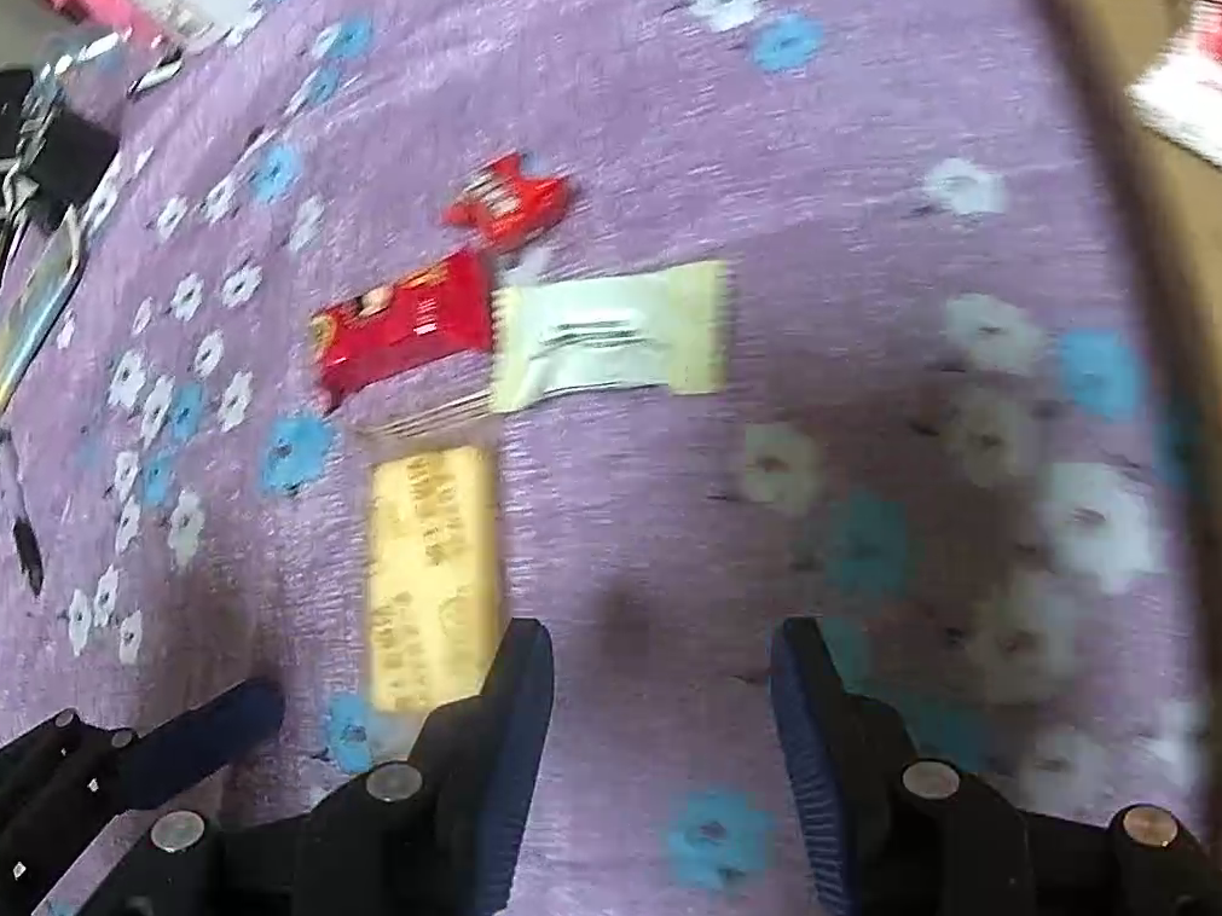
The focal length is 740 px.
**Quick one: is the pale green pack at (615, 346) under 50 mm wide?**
yes

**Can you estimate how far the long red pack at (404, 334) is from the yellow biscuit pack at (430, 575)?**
65 mm

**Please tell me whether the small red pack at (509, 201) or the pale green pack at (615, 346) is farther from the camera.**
the small red pack

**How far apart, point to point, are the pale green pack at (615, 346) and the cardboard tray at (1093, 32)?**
163 mm

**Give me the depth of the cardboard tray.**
161 mm

